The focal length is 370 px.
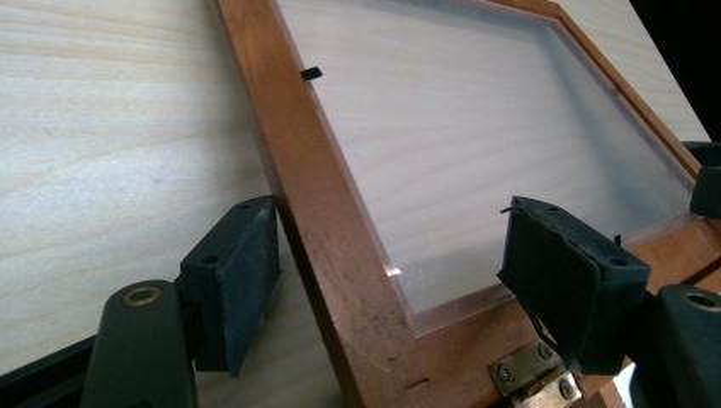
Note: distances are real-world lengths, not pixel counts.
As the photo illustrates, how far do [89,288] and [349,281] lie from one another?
0.219 feet

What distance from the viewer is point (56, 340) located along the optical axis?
0.085m

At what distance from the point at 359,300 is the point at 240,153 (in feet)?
0.236

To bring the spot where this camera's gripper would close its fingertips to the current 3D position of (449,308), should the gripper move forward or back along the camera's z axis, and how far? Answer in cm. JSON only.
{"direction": "back", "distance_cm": 2.4}

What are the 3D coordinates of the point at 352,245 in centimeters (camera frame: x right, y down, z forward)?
(-0.2, 0.9, 8.4)

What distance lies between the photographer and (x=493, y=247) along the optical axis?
16.7 centimetres

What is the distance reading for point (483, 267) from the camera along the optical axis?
0.524 ft

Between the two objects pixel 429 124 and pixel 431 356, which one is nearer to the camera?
pixel 431 356

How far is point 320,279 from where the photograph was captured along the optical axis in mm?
77

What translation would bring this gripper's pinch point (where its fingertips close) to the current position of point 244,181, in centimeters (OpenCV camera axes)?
(-4.8, -1.5, 0.8)

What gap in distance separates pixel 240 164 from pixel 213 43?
0.161ft

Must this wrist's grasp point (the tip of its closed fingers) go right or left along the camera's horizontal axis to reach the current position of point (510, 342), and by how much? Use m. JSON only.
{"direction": "right", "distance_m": 0.026}

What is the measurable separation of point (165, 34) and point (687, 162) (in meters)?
0.272

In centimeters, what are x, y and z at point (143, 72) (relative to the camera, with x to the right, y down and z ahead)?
(-7.0, -4.3, 11.8)

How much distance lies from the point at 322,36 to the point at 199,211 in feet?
0.320

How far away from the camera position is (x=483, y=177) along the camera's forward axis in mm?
182

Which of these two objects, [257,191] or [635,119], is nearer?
[257,191]

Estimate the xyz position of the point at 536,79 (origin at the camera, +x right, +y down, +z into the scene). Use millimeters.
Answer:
(118, -85, 247)

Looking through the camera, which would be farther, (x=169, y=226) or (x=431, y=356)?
(x=169, y=226)

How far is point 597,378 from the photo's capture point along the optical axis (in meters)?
0.082

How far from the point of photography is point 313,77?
0.102 m

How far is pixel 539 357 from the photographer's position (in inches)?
3.50

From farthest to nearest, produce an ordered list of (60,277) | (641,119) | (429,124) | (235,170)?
(641,119) > (429,124) > (235,170) > (60,277)

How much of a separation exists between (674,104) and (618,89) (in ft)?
0.695

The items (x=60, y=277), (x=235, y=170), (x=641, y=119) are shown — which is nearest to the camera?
(x=60, y=277)

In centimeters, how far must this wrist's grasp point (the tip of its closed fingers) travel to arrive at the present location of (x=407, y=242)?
3.3

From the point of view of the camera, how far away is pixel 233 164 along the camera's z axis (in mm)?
122
